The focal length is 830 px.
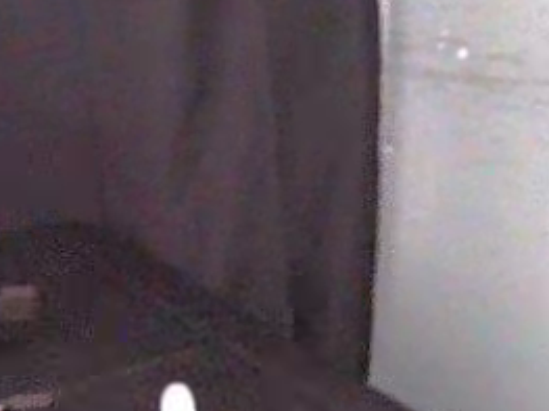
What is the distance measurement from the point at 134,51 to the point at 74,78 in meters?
0.070

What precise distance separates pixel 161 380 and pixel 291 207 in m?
0.397

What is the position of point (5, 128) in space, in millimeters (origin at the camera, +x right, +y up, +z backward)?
(-284, 83, -843)

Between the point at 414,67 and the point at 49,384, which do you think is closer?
the point at 49,384

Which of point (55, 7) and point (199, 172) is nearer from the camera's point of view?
point (55, 7)

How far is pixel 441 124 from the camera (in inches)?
34.90

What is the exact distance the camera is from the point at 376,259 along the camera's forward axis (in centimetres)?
99.3

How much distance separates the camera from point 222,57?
2.930 ft

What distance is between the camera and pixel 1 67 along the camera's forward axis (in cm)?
81.8

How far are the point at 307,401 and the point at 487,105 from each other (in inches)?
15.64

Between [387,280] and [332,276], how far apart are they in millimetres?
70

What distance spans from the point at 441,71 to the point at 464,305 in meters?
0.245

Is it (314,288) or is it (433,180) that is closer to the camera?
(433,180)

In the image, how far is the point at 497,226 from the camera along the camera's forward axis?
857 mm

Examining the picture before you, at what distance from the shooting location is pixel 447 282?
921 mm

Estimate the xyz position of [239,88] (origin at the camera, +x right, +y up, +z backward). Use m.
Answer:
(-0.040, 0.126, -0.905)

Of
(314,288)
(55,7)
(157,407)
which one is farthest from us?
(314,288)

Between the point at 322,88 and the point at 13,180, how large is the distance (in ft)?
1.138

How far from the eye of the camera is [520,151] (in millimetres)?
822

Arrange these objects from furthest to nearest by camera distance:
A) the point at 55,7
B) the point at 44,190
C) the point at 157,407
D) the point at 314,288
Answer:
the point at 314,288 → the point at 44,190 → the point at 55,7 → the point at 157,407

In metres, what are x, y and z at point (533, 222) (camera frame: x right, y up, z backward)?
(0.239, -0.017, -0.828)

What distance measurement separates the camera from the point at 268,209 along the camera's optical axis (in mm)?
956

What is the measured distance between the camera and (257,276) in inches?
38.55
